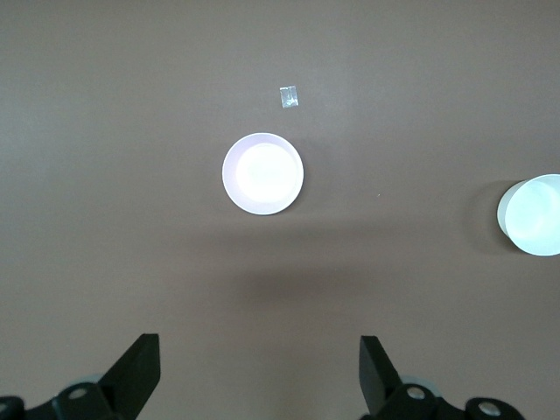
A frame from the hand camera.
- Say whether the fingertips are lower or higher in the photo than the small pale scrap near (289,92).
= lower
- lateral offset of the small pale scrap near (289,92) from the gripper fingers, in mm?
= right by 19
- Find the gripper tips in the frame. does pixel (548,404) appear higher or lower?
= lower
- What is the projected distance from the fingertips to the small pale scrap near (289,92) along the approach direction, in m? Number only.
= 0.372
